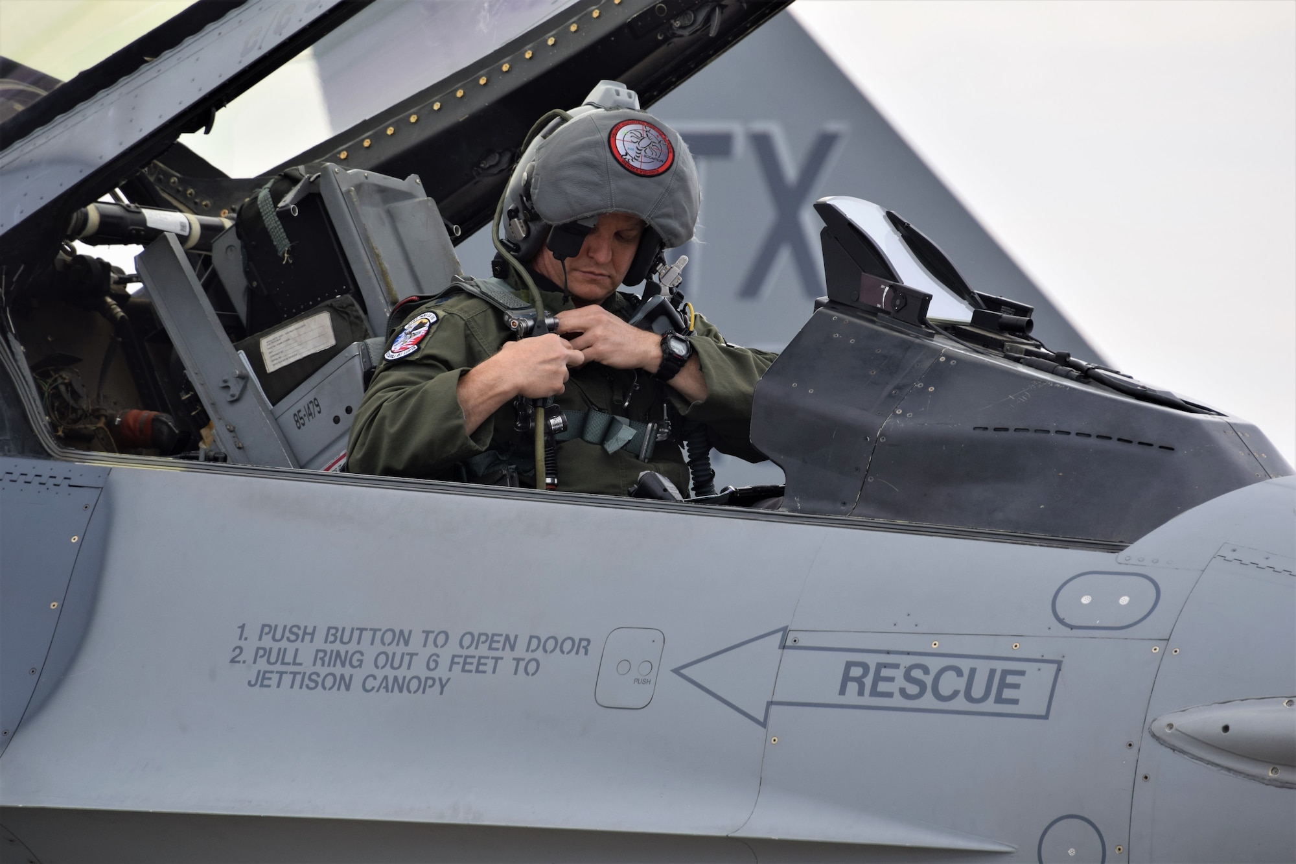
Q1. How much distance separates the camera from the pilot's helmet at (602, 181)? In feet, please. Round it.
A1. 8 ft

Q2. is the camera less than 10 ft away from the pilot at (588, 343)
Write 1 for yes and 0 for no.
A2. 1

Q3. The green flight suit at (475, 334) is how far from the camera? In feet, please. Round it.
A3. 8 ft

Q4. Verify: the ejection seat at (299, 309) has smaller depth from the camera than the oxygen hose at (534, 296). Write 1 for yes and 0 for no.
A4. 0

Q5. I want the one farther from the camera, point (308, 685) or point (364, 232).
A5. point (364, 232)

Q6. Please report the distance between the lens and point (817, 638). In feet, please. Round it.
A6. 6 ft

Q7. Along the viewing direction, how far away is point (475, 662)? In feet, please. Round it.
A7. 6 ft

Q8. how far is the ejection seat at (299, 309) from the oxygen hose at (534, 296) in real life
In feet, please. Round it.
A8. 2 ft

